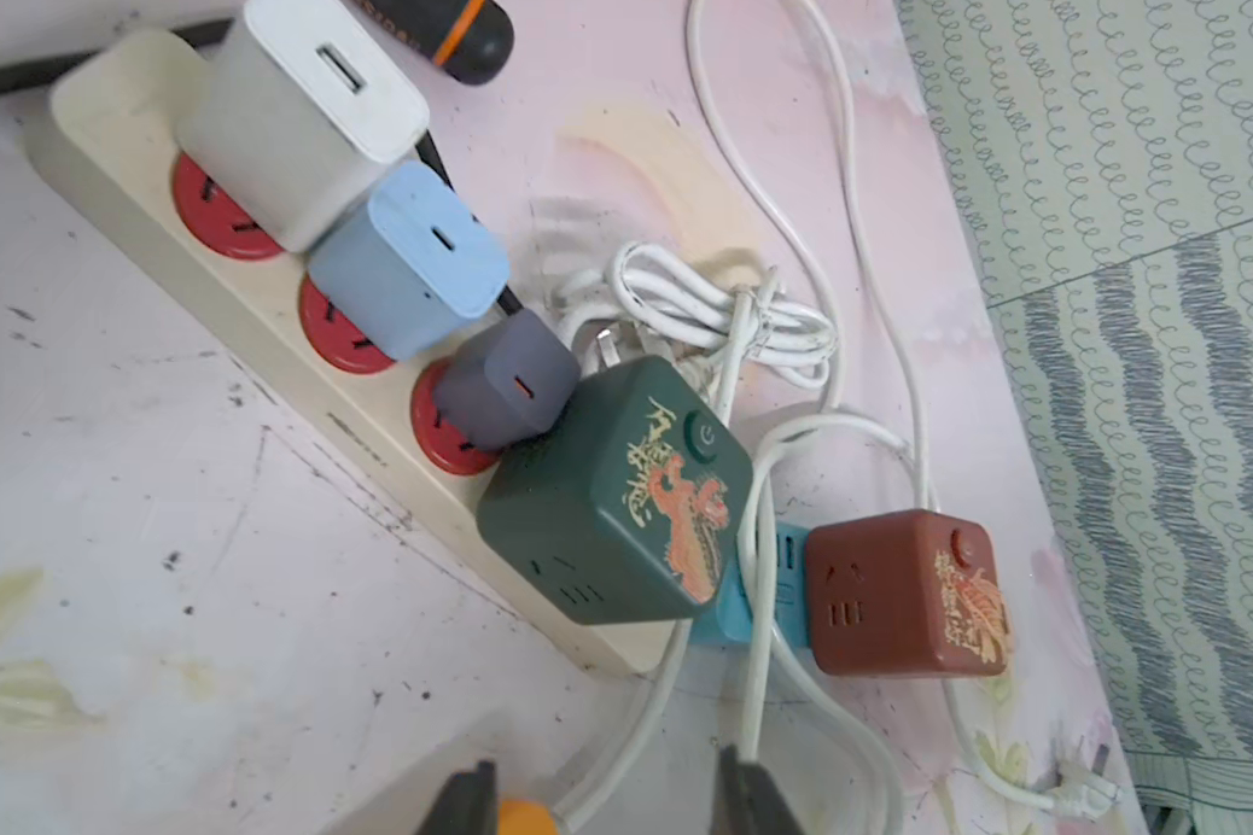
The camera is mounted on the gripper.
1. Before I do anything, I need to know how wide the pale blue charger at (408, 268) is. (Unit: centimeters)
4.1 centimeters
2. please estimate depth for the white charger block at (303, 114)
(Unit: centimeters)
19.5 centimeters
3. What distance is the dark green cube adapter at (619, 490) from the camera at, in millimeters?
220 millimeters
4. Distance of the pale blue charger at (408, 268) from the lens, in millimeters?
216 millimeters
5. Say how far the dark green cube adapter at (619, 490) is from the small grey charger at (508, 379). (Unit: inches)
1.8 inches
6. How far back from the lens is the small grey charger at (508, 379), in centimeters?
23.7 centimeters
